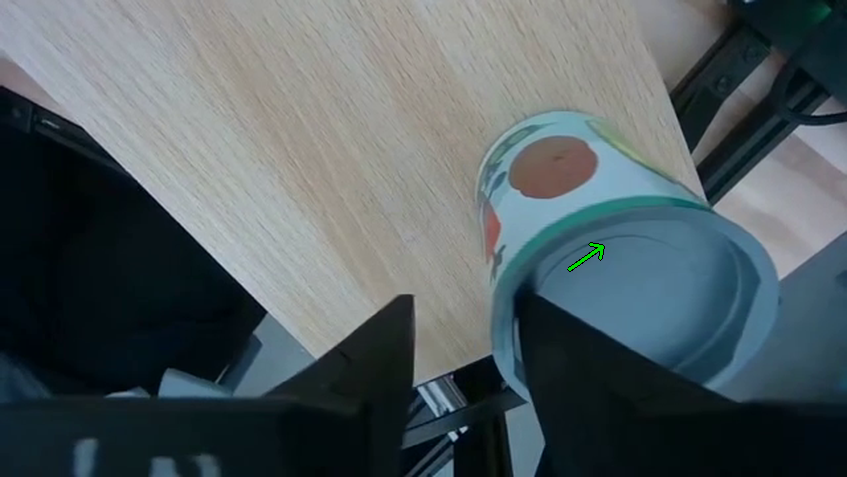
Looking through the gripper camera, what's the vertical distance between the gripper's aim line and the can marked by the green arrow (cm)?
1.7 cm up
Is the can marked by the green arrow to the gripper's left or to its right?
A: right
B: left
A: right
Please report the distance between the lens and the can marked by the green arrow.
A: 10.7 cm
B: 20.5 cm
A: 10.7 cm
